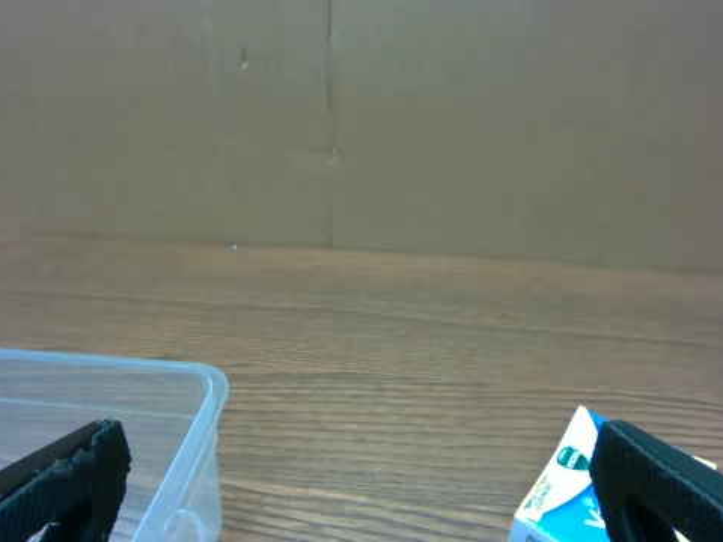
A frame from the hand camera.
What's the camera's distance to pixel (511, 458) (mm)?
about 333 mm
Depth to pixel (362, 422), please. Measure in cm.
about 36.1 cm
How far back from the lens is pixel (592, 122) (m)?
about 0.545 m
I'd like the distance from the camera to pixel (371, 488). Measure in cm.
about 30.7 cm
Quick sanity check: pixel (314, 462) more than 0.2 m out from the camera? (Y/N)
Y
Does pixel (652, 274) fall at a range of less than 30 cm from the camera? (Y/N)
N
